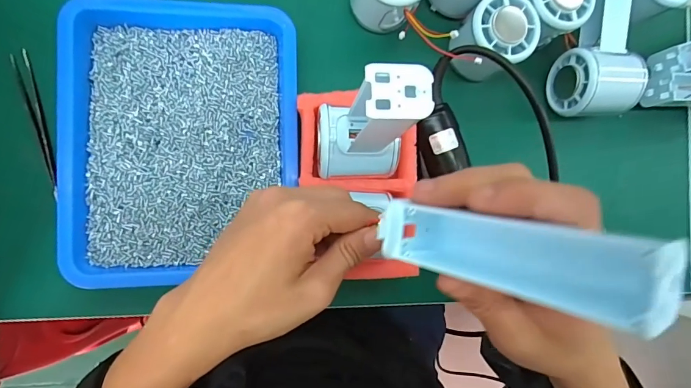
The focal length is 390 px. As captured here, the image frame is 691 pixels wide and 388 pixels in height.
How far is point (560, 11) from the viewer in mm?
313

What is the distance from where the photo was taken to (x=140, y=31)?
1.011 ft

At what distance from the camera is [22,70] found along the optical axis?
0.30 metres

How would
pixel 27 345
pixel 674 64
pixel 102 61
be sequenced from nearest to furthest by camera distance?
pixel 102 61, pixel 674 64, pixel 27 345

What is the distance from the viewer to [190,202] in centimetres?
30.5

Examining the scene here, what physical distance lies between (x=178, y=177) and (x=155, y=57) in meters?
0.10

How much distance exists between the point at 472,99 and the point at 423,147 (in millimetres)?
113

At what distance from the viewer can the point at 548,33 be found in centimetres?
34.0

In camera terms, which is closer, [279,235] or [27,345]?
[279,235]

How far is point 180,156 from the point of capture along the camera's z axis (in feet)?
1.01

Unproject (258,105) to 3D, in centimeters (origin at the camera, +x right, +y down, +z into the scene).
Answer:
(-7.3, -7.4, 32.2)

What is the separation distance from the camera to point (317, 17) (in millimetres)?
358

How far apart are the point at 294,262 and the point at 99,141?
0.674ft

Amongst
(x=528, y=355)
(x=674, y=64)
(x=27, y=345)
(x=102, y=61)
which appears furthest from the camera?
(x=27, y=345)

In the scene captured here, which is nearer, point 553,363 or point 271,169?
point 553,363

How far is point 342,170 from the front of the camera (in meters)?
0.28

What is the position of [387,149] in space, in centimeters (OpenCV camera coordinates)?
(3.0, -3.2, 27.7)

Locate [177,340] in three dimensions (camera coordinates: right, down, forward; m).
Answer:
(-0.084, 0.074, 0.194)

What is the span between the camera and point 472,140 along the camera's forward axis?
0.40 meters

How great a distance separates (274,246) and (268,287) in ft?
0.07

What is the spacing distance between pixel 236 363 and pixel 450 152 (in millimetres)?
225

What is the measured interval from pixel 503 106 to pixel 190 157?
0.29 metres

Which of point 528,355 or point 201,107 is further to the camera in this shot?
point 201,107
